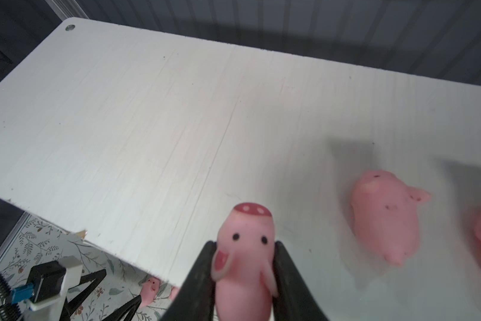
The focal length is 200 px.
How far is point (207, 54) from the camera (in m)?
0.210
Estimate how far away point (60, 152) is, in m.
0.173
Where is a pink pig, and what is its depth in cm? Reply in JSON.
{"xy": [242, 269], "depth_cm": 7.5}
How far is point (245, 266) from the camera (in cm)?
7.5
